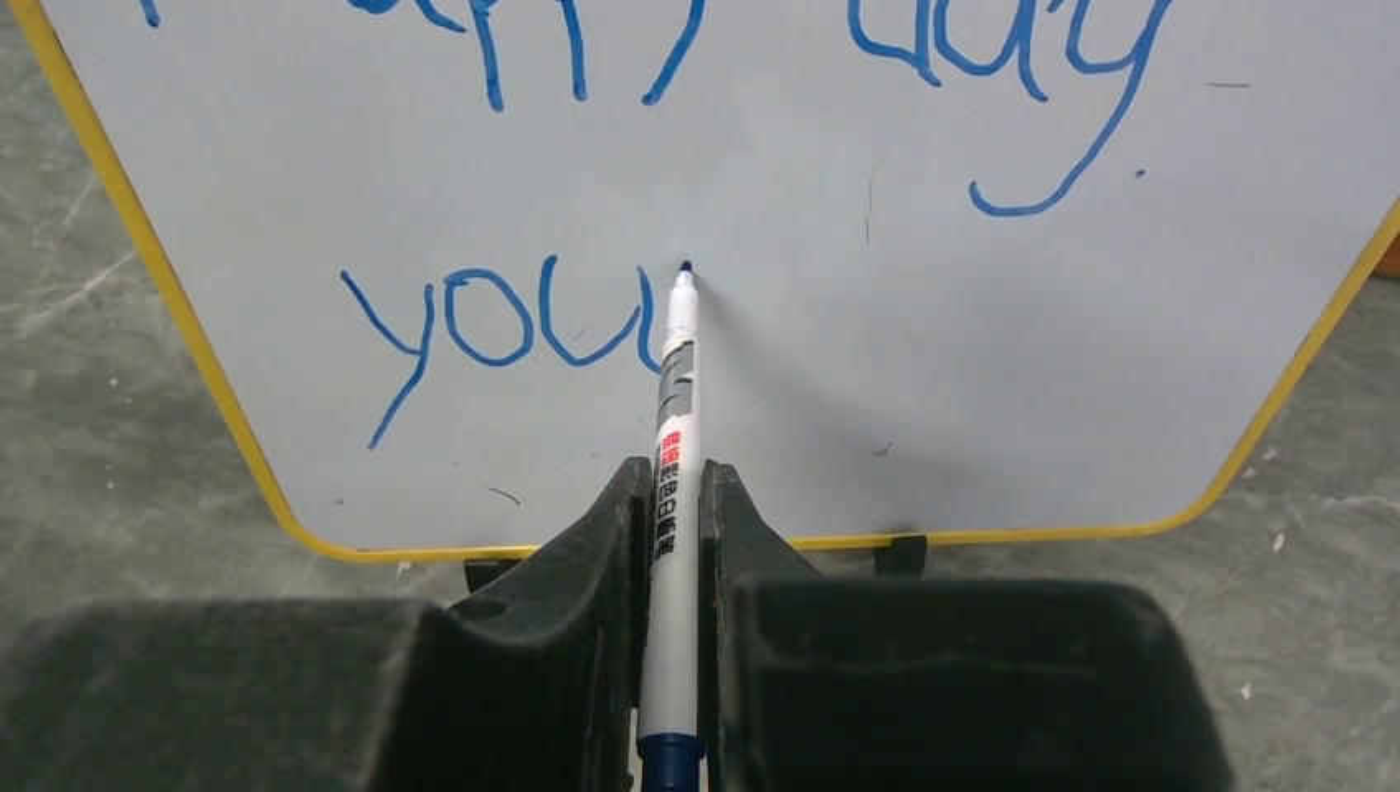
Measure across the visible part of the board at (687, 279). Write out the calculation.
True size ≈ 34.9 cm
Edge pixels: (156, 279), (1359, 279)
Size in pixels = 1359 - 156 = 1203 px
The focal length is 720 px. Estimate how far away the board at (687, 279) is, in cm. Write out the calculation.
Distance from the camera = focal length · true size / size in pixels = 720 · 34.9 / 1203 = 20.9 cm
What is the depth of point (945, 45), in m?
0.17
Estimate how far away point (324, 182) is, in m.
0.18
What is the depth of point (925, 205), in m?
0.19
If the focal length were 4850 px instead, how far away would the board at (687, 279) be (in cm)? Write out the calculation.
Distance from the camera = focal length · true size / size in pixels = 4850 · 34.9 / 1203 = 140.7 cm
